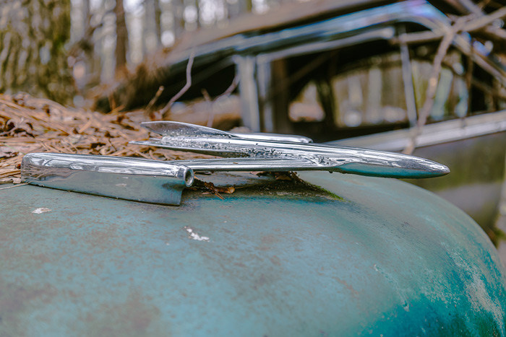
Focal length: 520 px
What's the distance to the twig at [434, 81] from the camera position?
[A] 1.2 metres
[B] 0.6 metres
[A]
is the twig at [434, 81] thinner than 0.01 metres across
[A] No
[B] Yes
[A]
